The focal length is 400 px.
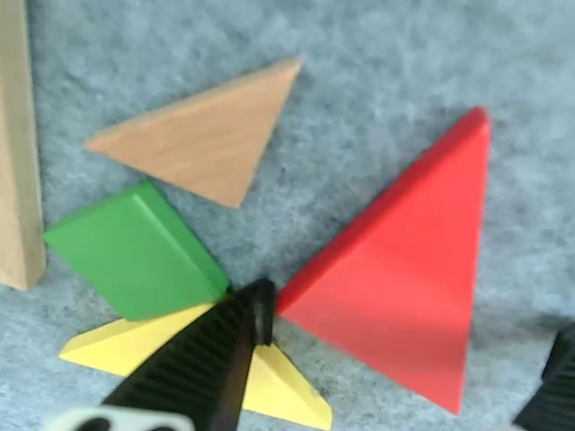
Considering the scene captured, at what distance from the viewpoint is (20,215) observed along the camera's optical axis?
0.100m

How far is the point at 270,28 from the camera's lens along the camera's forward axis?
7.3cm

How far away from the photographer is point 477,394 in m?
0.129

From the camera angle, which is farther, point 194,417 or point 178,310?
point 178,310

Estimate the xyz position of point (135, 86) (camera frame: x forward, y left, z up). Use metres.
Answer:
(0.084, 0.033, 0.027)

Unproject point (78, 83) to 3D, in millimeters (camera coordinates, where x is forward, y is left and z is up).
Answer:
(85, 46, 28)

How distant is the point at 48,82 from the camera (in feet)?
0.282

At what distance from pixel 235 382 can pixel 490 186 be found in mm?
70

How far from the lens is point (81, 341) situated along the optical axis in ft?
0.440

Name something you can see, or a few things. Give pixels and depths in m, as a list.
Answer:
- brown triangle [207, 135]: 0.078 m
- yellow triangle [270, 378]: 0.122 m
- red triangle [404, 287]: 0.093 m
- green square [136, 252]: 0.101 m

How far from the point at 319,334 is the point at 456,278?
38 mm

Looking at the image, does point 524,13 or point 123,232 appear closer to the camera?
point 524,13

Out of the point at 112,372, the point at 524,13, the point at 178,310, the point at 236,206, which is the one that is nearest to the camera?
the point at 524,13

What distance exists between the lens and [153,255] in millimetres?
100

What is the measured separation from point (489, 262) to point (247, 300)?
0.199 feet

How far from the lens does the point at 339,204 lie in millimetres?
93

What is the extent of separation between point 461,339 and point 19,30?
11.7cm

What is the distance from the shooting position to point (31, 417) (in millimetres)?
192
